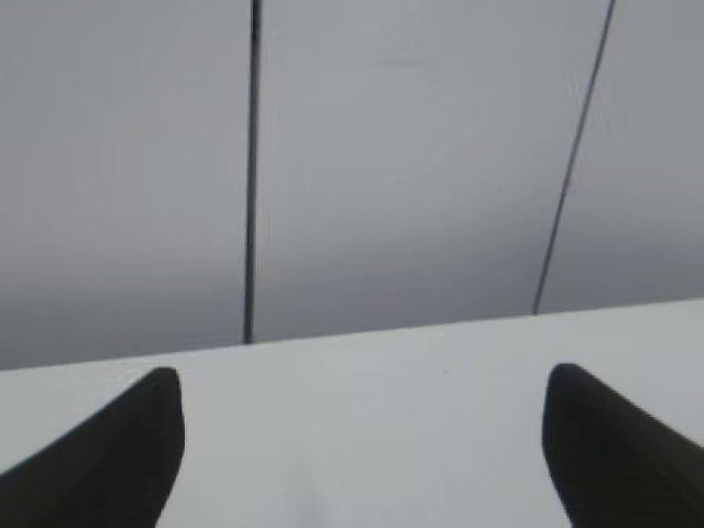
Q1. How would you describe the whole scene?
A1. The view is very bare, with an empty white surface in front and smooth grey panels separated by dark lines behind. Two dark, blurry gripper fingers poke in from the lower corners, and nothing is held between them.

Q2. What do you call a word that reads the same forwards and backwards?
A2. A palindrome

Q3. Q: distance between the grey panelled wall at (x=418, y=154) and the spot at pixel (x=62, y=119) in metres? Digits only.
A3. 0.316

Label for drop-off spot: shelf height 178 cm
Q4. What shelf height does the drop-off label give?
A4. The label gives a shelf height of 178 cm.

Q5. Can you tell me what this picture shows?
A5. Two dark gripper fingers reach in over a plain white surface, with grey panels behind it.

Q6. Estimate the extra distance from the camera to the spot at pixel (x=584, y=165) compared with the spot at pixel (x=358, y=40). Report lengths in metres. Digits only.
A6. 0.107

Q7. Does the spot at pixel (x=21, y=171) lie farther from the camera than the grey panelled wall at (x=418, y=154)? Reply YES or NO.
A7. NO

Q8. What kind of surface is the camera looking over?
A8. A plain white surface

